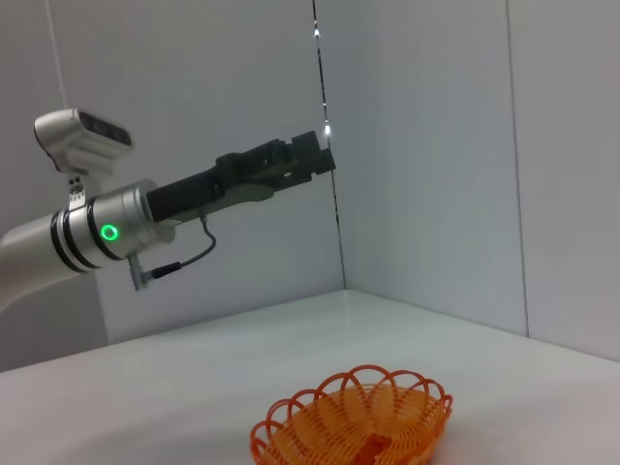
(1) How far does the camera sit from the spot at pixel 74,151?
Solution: 45.0 centimeters or so.
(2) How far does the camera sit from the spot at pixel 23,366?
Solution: 86.8 centimeters or so.
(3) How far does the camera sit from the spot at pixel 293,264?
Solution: 101.0 centimeters or so.
